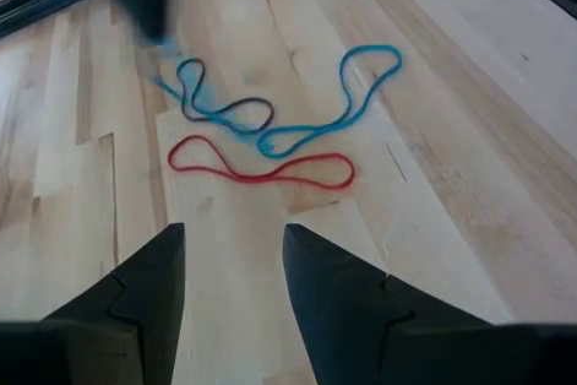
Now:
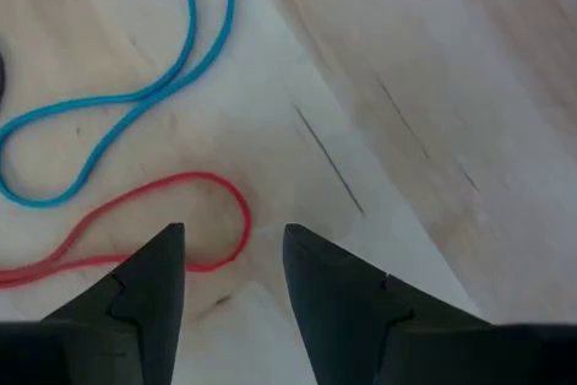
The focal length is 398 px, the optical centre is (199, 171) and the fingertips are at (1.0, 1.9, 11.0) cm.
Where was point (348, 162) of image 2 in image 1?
[403, 162]
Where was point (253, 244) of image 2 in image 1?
[353, 184]
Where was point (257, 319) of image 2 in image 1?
[348, 212]
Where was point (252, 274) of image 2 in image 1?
[351, 194]
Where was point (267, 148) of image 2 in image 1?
[368, 152]
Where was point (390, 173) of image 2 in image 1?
[421, 169]
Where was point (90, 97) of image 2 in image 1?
[300, 126]
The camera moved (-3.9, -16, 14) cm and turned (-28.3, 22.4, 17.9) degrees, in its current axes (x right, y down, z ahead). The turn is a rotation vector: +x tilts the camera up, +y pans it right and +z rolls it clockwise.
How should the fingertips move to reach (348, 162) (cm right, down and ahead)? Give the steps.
Same point in image 1: (403, 162)
Lens distortion: small
With the camera's turn undone = (403, 162) rotated by (28.3, -22.4, -17.9) degrees = (204, -86)
Disparity in y = -86 - 162 = -248 px
Pixels from centre = -86 - 171 = -257 px
Depth = (focal length * move down - pixels from centre * move ahead) / disparity = (398 * (-16) - (-257) * 14) / (-248) = (-6368 - (-3598)) / (-248) = -2770 / (-248) = 11.2 cm
Right of the camera = (x - centre x) * depth / focal length = (348 - 199) * 11.2 / 398 = 4.2 cm
Down from the camera = (y - centre y) * depth / focal length = (162 - 171) * 11.2 / 398 = -0.3 cm
Offset = (right, down, depth) - fingertips = (4.2, -0.3, 11.2) - (1.0, 1.9, 11.0) = (3.2, -2.2, 0.2) cm
Would closing now pinch that exact spot? no
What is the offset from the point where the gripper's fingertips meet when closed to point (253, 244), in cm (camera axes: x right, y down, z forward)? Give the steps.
Same point in image 1: (353, 184)
Lens distortion: small
With the camera's turn undone = (353, 184) rotated by (28.3, -22.4, -17.9) degrees = (162, -48)
Disparity in y = -48 - 244 = -292 px
Pixels from centre = -48 - 171 = -219 px
Depth = (focal length * move down - pixels from centre * move ahead) / disparity = (398 * (-16) - (-219) * 14) / (-292) = (-6368 - (-3066)) / (-292) = -3302 / (-292) = 11.3 cm
Right of the camera = (x - centre x) * depth / focal length = (253 - 199) * 11.3 / 398 = 1.5 cm
Down from the camera = (y - centre y) * depth / focal length = (244 - 171) * 11.3 / 398 = 2.1 cm
Offset = (right, down, depth) - fingertips = (1.5, 2.1, 11.3) - (1.0, 1.9, 11.0) = (0.5, 0.2, 0.3) cm
Would closing now pinch that exact spot? yes
